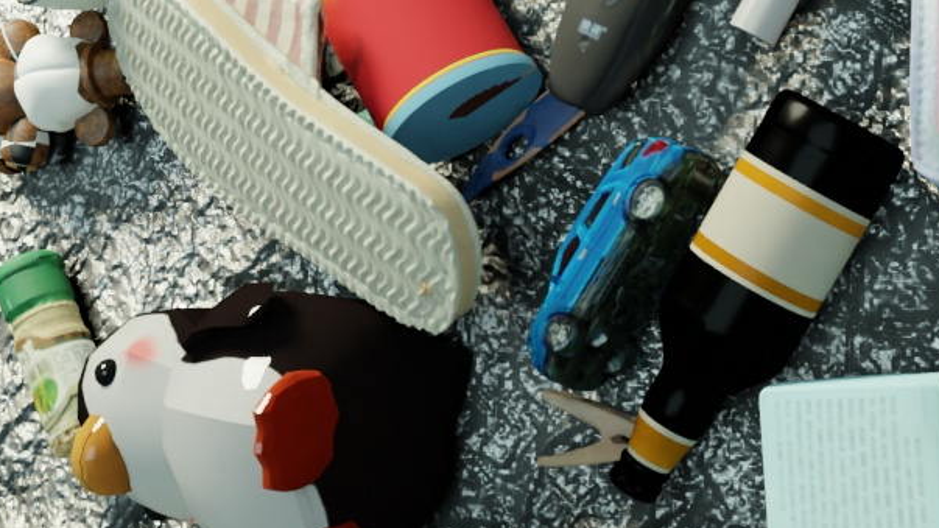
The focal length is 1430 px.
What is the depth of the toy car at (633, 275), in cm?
63.0
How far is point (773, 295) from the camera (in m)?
0.57
